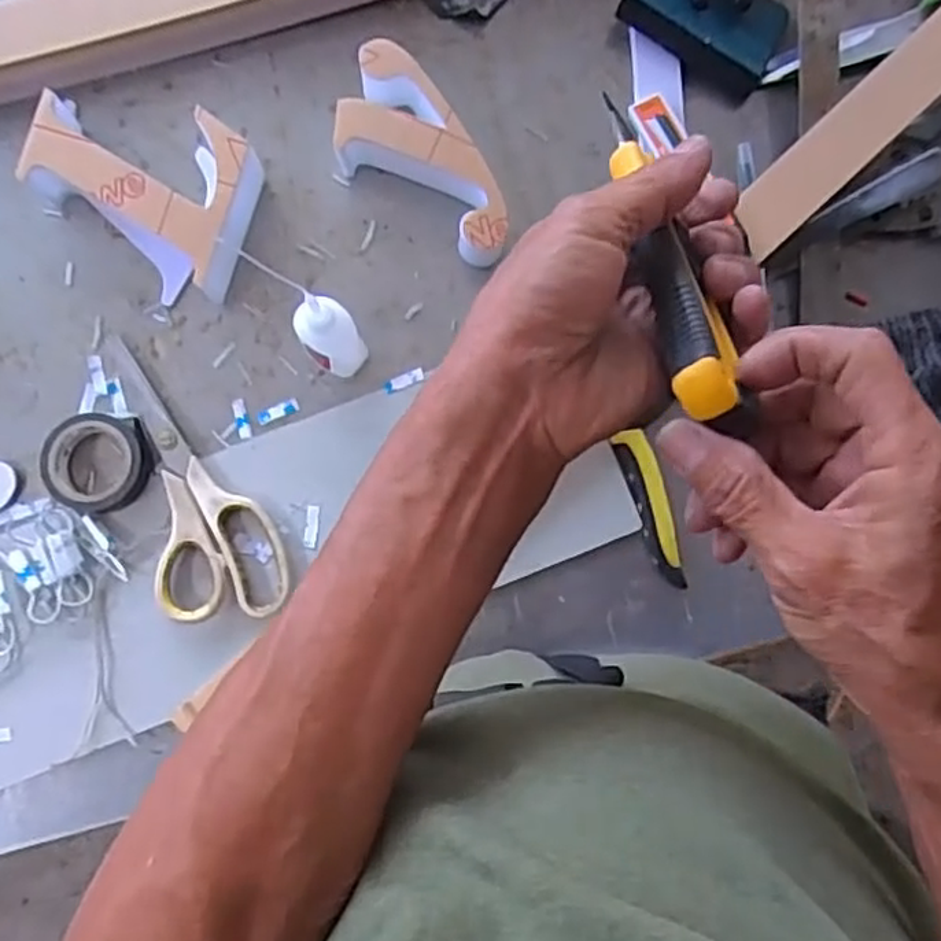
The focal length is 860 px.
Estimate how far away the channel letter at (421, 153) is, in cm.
51.5
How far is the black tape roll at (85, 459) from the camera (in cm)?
50.4
